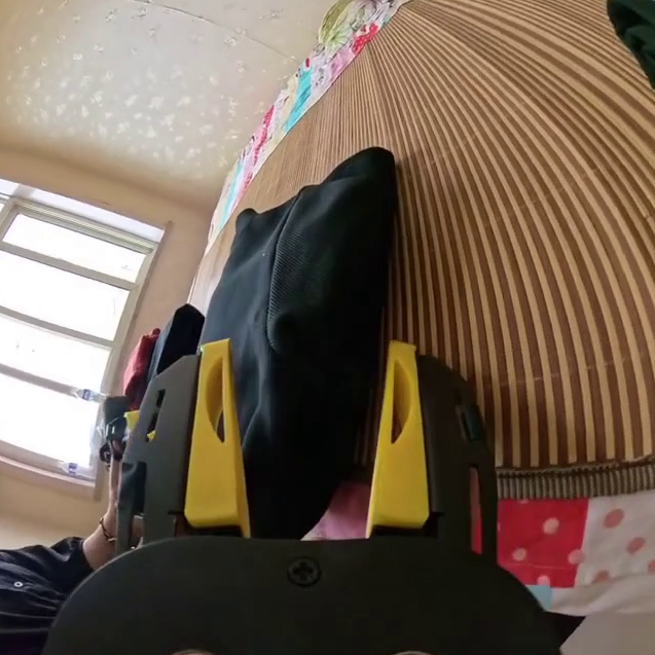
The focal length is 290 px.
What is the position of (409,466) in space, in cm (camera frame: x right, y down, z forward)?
(2.2, 3.6, 6.9)

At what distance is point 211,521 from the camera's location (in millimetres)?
54

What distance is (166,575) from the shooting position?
0.035 meters

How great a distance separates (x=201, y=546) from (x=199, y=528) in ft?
0.042

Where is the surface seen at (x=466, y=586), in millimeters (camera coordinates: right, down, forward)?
(28, 48, 37)

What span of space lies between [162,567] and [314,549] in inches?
1.18

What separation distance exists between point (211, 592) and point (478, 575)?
5.2cm

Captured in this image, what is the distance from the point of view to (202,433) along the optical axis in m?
0.073

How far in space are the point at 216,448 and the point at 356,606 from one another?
0.052 m

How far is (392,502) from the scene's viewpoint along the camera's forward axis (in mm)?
61

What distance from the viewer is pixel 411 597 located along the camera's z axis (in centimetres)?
3.6

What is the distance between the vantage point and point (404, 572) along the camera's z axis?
41 millimetres

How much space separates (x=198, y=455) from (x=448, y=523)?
6.7 centimetres

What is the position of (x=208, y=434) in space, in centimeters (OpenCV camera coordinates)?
(-3.4, 3.0, 7.3)

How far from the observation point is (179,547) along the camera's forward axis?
4.1cm

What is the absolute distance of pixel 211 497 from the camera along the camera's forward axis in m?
0.058

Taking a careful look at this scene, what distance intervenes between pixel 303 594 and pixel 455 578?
0.029 metres

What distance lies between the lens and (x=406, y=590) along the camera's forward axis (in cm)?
3.8
